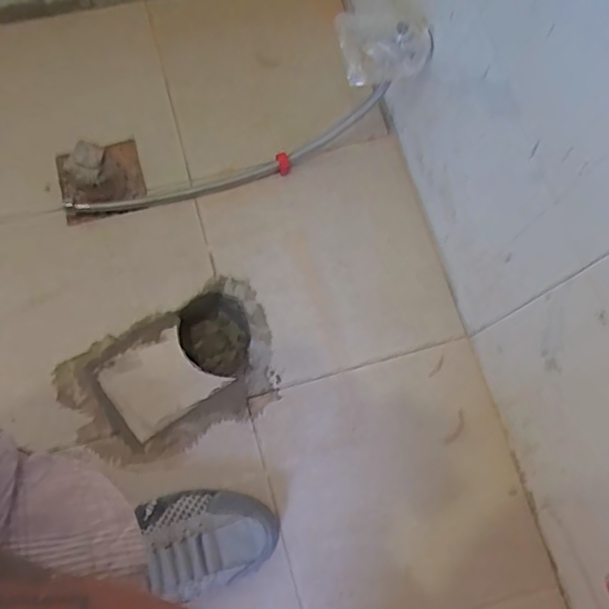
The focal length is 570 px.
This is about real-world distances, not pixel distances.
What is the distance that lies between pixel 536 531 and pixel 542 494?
55 millimetres

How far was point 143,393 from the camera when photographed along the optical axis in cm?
67.9

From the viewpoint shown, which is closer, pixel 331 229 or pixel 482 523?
pixel 482 523

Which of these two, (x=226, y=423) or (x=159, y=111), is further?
(x=159, y=111)

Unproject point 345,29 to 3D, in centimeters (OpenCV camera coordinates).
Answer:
(4.3, -28.6, 59.1)

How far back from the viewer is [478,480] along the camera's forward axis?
664 millimetres

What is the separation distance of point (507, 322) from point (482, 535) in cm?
25.1

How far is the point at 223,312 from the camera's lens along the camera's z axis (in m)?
0.76

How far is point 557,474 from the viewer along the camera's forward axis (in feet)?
1.91

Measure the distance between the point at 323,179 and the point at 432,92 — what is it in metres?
0.18

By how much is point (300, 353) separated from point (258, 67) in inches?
15.28

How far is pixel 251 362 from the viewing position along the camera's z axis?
69.2 centimetres

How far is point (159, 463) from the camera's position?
65.7cm

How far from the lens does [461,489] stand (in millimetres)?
664

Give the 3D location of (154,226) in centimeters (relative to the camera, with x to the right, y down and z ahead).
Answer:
(-19.5, -10.1, 73.4)

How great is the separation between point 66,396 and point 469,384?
48.8 cm

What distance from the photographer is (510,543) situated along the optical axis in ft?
2.12

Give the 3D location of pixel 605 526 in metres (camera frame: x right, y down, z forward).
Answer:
(0.273, 0.201, 0.513)

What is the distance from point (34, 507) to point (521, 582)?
23.13 inches

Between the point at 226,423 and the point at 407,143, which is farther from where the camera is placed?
the point at 407,143

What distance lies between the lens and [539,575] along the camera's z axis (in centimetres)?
63.4
